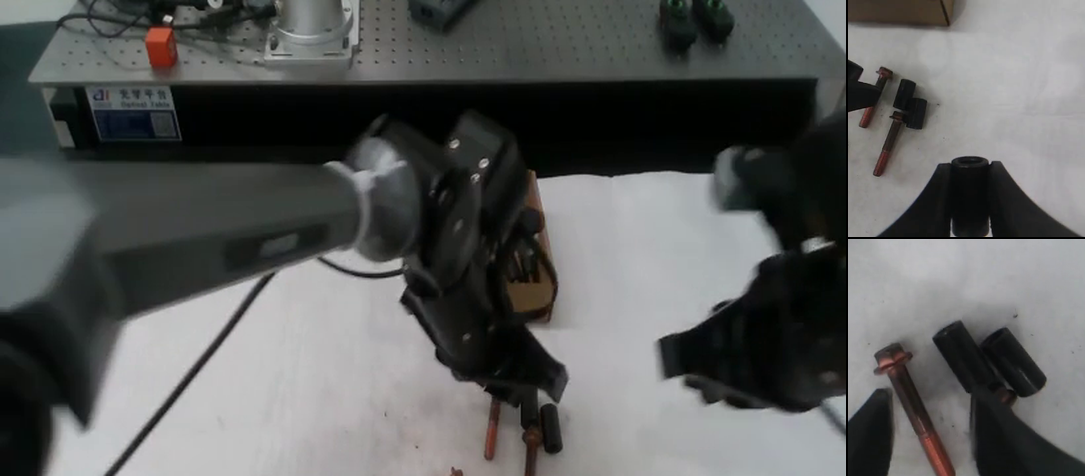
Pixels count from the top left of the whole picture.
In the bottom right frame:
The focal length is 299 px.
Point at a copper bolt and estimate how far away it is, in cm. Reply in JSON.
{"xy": [916, 418], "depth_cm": 14.9}
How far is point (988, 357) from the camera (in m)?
0.16
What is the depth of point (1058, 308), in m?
0.18
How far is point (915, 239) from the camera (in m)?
0.16
